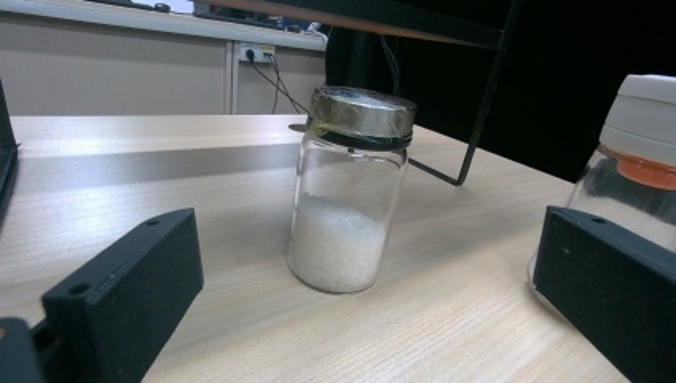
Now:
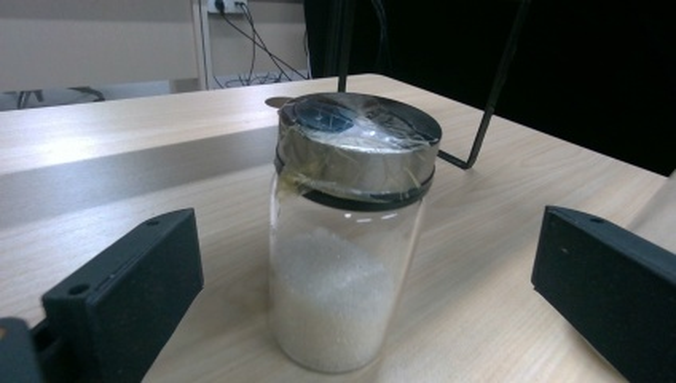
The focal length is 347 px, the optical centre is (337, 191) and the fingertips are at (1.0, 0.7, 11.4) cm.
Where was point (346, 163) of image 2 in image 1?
[353, 113]
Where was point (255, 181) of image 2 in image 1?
[271, 178]
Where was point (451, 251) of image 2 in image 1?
[436, 235]
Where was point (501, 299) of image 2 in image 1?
[473, 267]
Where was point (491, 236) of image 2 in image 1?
[472, 229]
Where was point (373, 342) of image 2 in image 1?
[367, 269]
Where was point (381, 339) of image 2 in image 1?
[374, 269]
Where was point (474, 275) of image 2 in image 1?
[453, 251]
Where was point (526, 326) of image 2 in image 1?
[491, 285]
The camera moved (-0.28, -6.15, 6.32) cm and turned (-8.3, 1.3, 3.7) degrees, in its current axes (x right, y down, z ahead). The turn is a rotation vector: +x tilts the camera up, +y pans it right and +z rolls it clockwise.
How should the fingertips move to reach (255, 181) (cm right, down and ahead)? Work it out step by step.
In image 1: (271, 178)
Lens distortion: small
Corrected for the turn = (271, 178) rotated by (8.3, -1.3, -3.7) degrees = (259, 132)
Disparity in y = 132 − 181 = -49 px
Pixels from centre = 132 − 191 = -59 px
Depth = (focal length × move down − pixels from centre × move ahead) ÷ disparity = (347 × (-6.15) − (-59) × 6.32) ÷ (-49) = (-2134.05 − (-372.88)) ÷ (-49) = -1761.17 ÷ (-49) = 35.9 cm
Right of the camera = (x − centre x) × depth ÷ focal length = (255 − 337) × 35.9 ÷ 347 = -8.5 cm
Down from the camera = (y − centre y) × depth ÷ focal length = (181 − 191) × 35.9 ÷ 347 = -1.0 cm
Offset = (right, down, depth) − fingertips = (-8.5, -1.0, 35.9) − (1.0, 0.7, 11.4) = (-9.5, -1.7, 24.5) cm
Between the fingers? no
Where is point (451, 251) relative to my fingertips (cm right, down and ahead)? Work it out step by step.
In image 1: (436, 235)
Lens distortion: small
Corrected for the turn = (436, 235) rotated by (8.3, -1.3, -3.7) degrees = (428, 178)
Disparity in y = 178 − 251 = -73 px
Pixels from centre = 178 − 191 = -13 px
Depth = (focal length × move down − pixels from centre × move ahead) ÷ disparity = (347 × (-6.15) − (-13) × 6.32) ÷ (-73) = (-2134.05 − (-82.16)) ÷ (-73) = -2051.89 ÷ (-73) = 28.1 cm
Right of the camera = (x − centre x) × depth ÷ focal length = (451 − 337) × 28.1 ÷ 347 = 9.2 cm
Down from the camera = (y − centre y) × depth ÷ focal length = (251 − 191) × 28.1 ÷ 347 = 4.9 cm
Offset = (right, down, depth) − fingertips = (9.2, 4.9, 28.1) − (1.0, 0.7, 11.4) = (8.2, 4.2, 16.7) cm
Between the fingers? no
